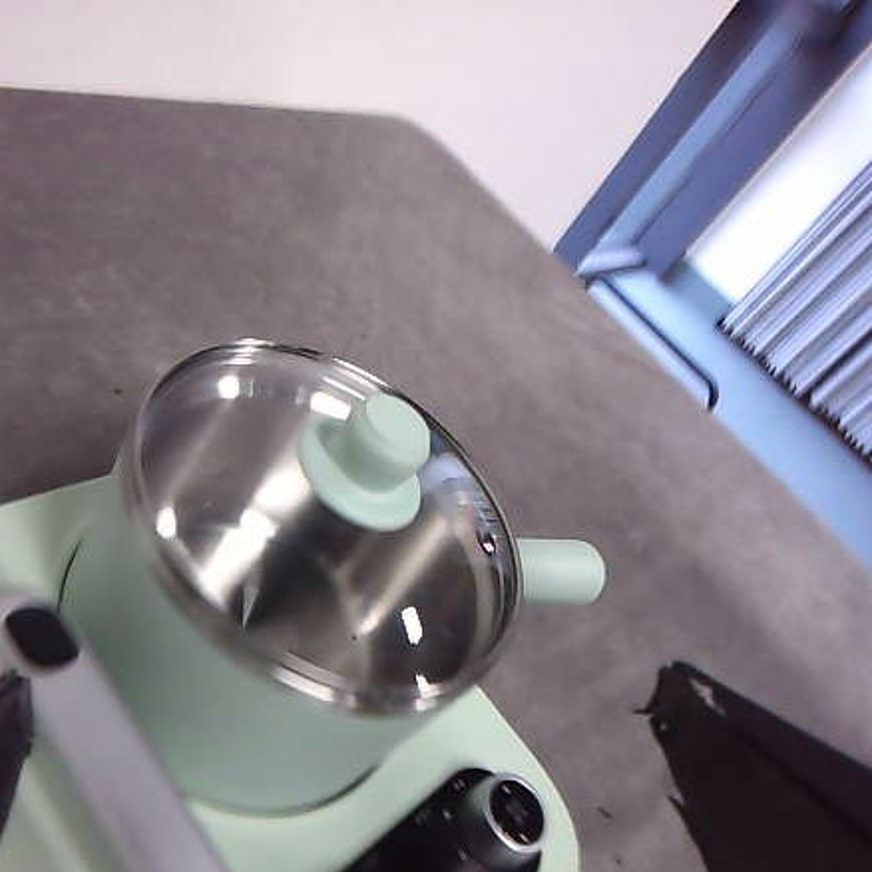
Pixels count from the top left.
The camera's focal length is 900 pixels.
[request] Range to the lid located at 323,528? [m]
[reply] 0.306
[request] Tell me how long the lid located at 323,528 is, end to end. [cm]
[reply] 14.9
